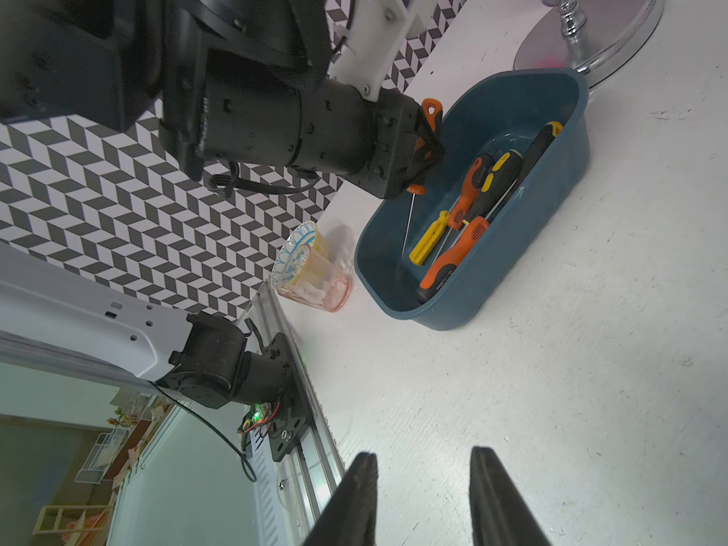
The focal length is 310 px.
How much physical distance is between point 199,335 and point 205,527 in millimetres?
254

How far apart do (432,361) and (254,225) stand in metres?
0.471

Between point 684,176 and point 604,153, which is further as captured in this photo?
point 604,153

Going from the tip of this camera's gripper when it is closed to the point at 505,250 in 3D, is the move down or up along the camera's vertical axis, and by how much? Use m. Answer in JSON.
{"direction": "up", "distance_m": 0.072}

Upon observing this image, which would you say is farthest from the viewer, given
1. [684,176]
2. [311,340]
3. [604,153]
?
[311,340]

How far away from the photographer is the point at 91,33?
0.147 meters

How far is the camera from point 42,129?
1.546 feet

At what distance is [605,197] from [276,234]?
0.560 metres

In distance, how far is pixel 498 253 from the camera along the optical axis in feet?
0.776

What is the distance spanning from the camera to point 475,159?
1.168ft

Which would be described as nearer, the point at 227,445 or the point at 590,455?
the point at 590,455

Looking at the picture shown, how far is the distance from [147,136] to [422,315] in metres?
0.519

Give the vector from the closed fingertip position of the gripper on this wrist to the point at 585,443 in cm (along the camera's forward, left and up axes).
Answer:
(7.9, -12.1, -4.5)

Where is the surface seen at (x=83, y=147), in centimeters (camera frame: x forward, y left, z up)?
(49.4, 39.3, 16.5)

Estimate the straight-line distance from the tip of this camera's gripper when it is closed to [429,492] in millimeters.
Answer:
177

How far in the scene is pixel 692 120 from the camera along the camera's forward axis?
8.05 inches

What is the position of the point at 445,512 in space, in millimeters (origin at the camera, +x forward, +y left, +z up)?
(214, -60, -166)

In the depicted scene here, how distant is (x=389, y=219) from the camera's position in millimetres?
352

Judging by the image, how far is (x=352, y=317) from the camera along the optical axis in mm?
394

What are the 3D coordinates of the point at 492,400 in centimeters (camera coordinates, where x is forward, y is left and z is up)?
(22.3, -10.1, -9.2)

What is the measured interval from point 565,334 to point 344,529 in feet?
0.687

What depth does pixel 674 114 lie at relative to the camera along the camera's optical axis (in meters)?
0.216

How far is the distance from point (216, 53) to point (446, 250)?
0.247 m

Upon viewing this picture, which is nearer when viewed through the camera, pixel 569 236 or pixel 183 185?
pixel 569 236

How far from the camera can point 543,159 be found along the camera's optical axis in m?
0.209

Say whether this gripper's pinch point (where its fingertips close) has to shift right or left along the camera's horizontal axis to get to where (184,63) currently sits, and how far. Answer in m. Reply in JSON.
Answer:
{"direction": "left", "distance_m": 0.098}

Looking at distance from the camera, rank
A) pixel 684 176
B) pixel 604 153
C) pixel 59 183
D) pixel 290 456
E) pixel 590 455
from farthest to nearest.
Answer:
pixel 59 183 > pixel 290 456 > pixel 604 153 > pixel 684 176 > pixel 590 455
